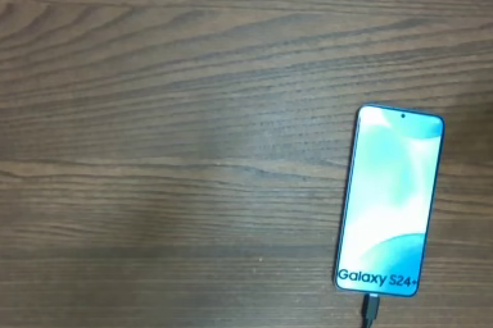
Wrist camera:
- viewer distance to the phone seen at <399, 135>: 0.35 metres
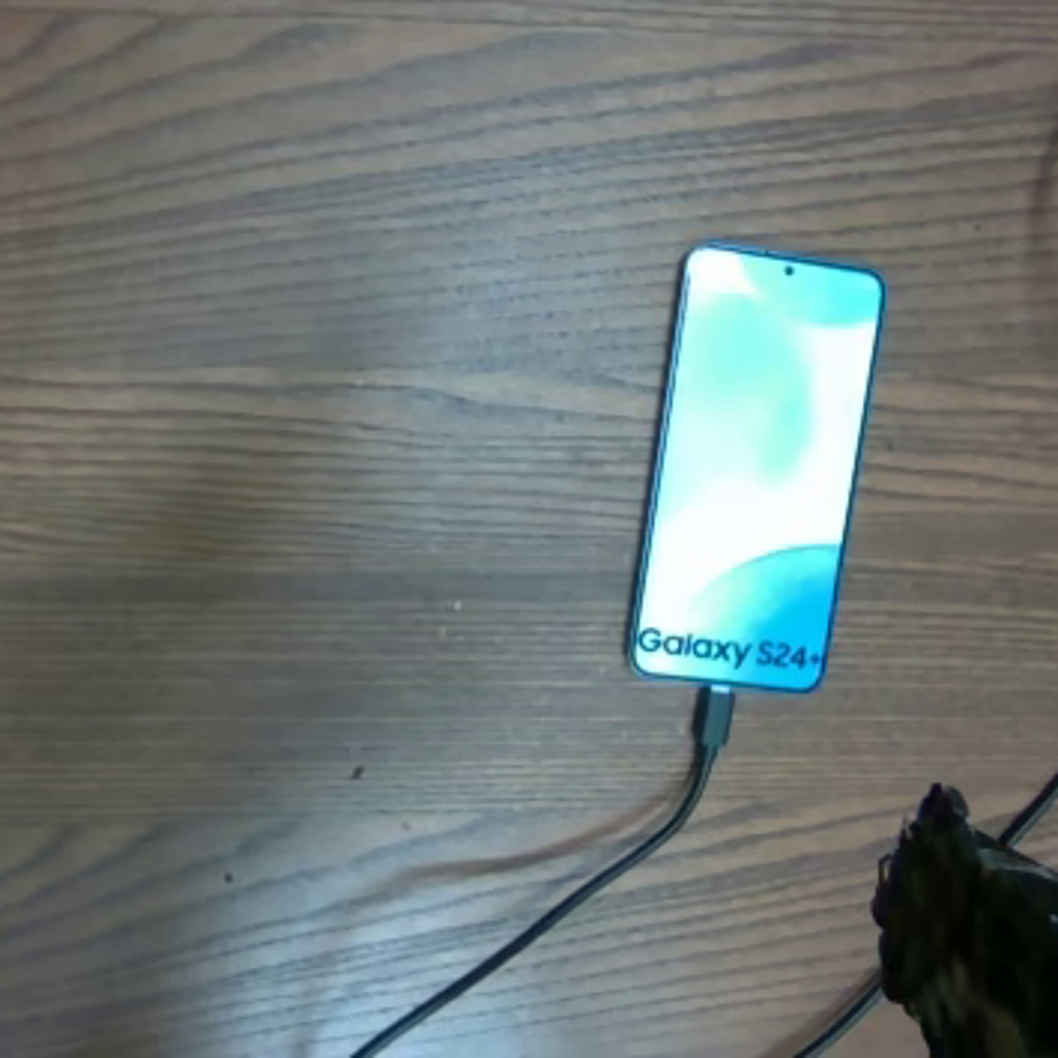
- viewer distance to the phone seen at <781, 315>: 0.35 metres
